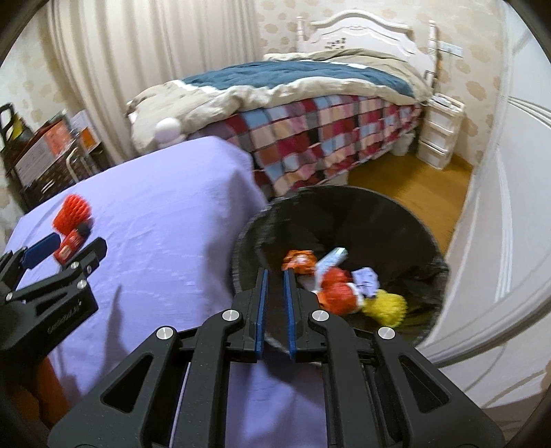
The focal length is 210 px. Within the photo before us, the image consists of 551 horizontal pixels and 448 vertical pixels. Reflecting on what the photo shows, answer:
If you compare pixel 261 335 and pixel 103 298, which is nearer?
pixel 261 335

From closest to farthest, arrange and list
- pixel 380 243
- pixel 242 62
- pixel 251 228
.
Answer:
1. pixel 251 228
2. pixel 380 243
3. pixel 242 62

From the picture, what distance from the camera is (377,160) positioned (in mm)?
1400

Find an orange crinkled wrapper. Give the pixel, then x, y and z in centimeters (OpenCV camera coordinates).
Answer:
[299, 262], at (3.5, 6.0, 31.6)

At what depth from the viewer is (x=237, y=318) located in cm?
7.3

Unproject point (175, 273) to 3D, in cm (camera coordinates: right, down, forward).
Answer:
(-8.1, 4.1, 15.4)

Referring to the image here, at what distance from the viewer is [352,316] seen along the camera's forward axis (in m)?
0.28

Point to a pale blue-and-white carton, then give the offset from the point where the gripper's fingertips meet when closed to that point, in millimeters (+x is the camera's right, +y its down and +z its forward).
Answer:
(332,258), offset (92, 24, 212)

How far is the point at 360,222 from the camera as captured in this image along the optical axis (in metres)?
0.34

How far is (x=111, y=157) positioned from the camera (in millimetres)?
1432

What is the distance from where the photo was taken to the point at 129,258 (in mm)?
169

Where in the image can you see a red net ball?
[339, 296]

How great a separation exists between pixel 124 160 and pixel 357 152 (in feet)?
6.47

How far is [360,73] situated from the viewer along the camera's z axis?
0.74 m

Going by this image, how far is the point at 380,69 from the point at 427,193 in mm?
922

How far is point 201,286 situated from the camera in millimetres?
148

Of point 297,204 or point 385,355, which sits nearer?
point 385,355

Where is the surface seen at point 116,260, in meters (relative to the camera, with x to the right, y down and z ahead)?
(-0.163, 0.039, 0.169)

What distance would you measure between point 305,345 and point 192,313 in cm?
9.7

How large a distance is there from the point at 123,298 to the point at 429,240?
35.8 cm

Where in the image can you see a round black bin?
(406, 214)

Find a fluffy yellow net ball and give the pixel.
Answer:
(387, 307)
